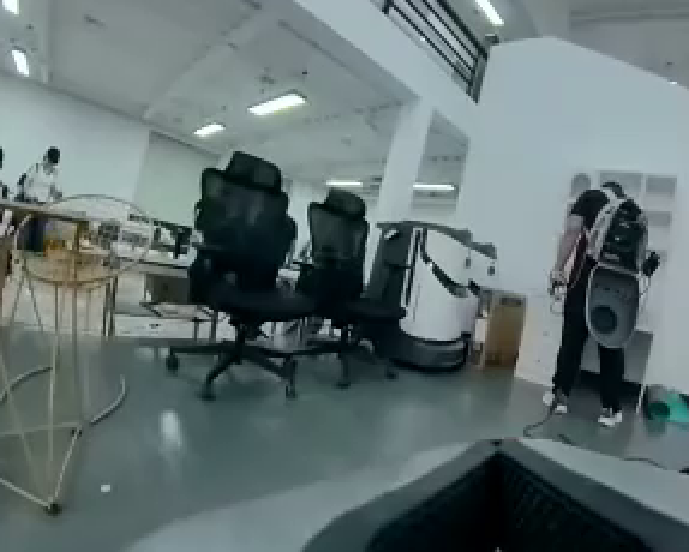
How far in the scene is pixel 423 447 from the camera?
1.387m

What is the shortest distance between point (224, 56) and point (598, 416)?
189.94 inches

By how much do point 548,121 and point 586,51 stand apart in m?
0.935

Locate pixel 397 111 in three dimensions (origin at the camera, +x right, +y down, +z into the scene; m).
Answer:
(0.546, -1.998, 4.182)

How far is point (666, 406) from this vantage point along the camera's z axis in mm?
1677

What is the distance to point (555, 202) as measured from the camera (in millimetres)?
2817

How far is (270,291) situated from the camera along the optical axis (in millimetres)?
1952

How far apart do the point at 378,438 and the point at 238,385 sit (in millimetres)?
752

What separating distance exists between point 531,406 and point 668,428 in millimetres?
916

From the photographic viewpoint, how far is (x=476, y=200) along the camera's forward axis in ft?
11.604

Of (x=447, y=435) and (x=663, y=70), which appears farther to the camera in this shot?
(x=663, y=70)

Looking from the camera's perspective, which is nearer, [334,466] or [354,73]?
[334,466]

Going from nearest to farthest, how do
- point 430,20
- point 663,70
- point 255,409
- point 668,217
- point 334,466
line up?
point 334,466 < point 255,409 < point 668,217 < point 430,20 < point 663,70

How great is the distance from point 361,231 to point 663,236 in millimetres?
2408

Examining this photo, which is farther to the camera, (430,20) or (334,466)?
(430,20)

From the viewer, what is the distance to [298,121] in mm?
5224

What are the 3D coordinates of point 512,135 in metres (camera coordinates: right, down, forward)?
(1.655, -1.491, 3.299)

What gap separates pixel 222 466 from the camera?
3.713ft

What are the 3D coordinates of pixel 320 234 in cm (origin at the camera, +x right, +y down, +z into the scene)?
(-15.7, -26.6, 239.6)

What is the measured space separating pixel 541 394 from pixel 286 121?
4.936 metres

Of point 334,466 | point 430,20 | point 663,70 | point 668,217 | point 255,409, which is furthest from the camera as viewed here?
point 663,70

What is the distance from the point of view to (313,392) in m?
1.881

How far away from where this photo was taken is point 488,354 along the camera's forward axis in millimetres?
2739
